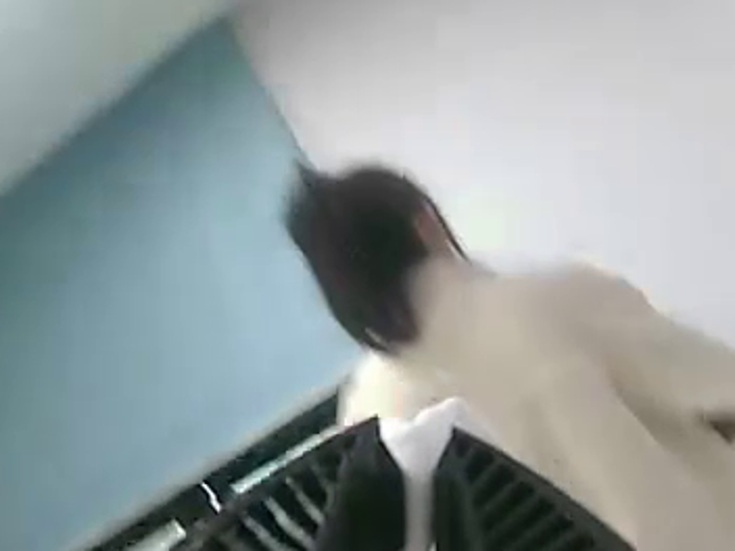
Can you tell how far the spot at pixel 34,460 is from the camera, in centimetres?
211.6 centimetres
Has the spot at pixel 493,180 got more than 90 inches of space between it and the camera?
no
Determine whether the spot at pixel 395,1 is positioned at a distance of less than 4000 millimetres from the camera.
yes
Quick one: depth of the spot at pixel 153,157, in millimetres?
1846 millimetres
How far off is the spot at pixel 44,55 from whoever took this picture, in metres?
1.620 metres
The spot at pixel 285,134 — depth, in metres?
1.691 metres
